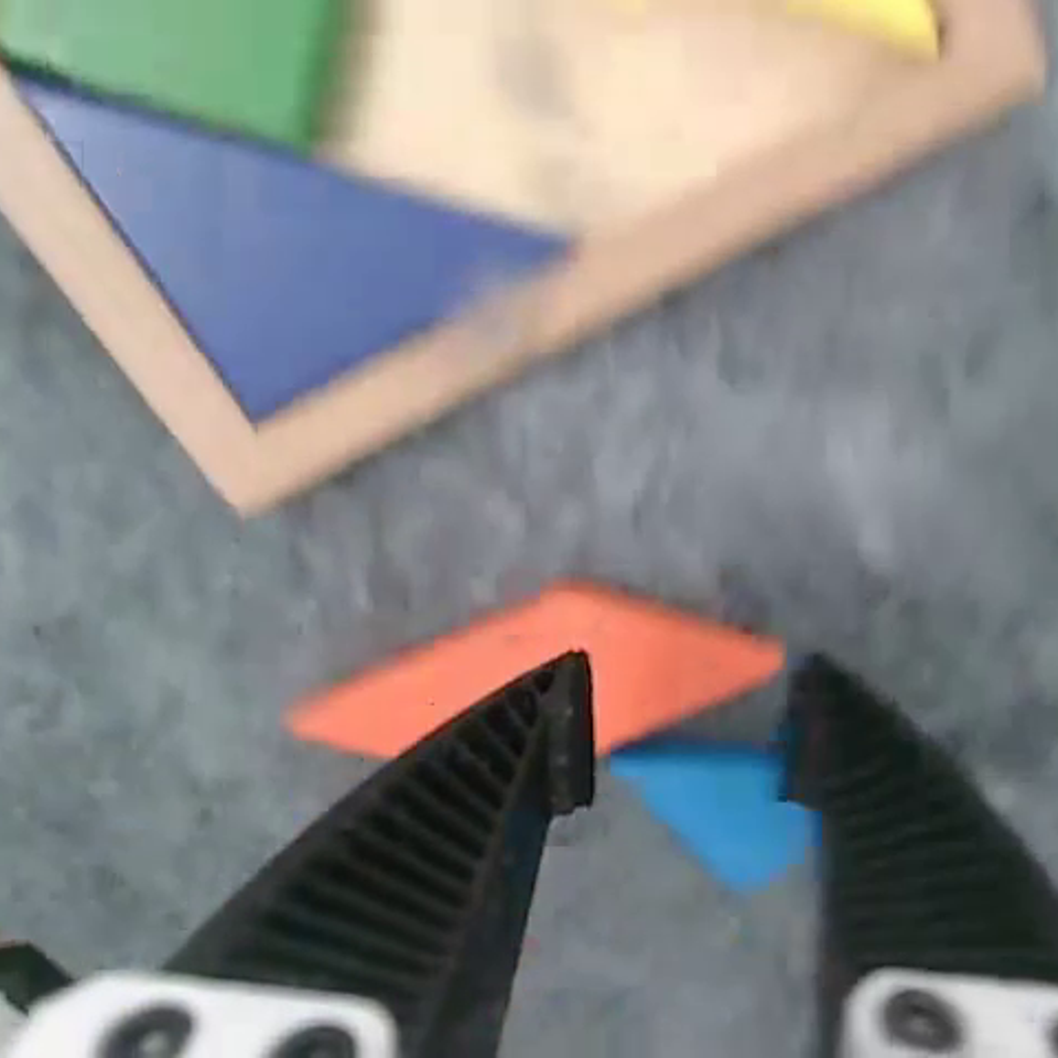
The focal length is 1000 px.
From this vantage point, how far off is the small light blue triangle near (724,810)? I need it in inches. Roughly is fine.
Looks like 7 inches.
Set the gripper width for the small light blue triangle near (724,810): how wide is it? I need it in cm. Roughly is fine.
Around 2 centimetres across.
